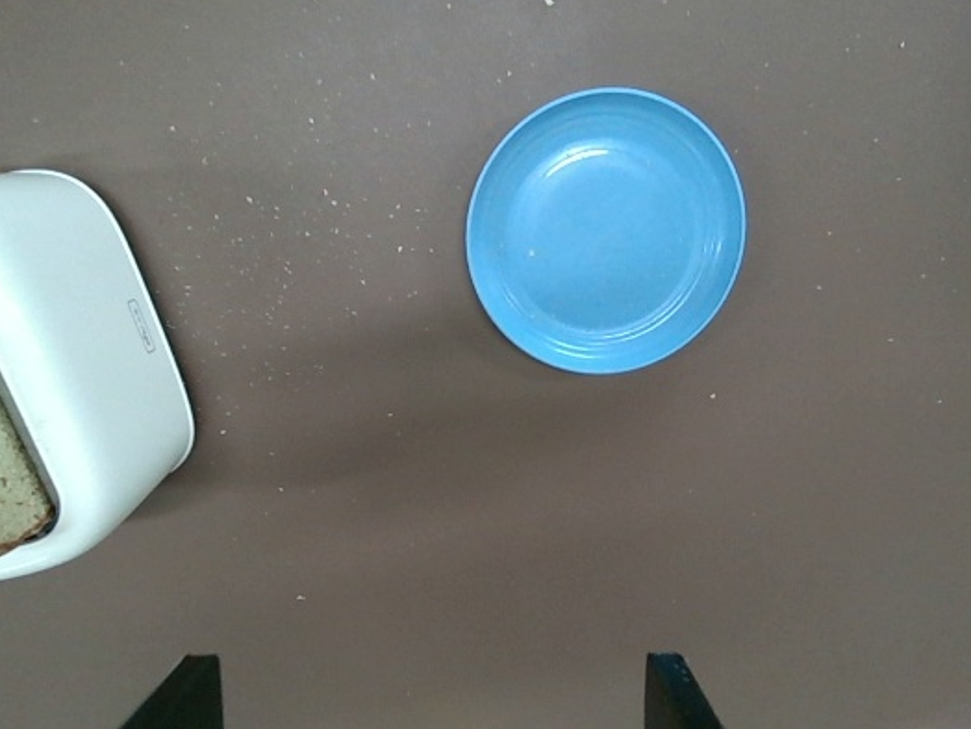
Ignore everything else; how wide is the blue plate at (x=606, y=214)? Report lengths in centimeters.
I'd say 19.6 centimeters.
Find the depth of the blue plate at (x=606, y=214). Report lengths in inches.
About 20.3 inches from the camera.
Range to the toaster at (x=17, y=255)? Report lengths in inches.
That's 14.9 inches.
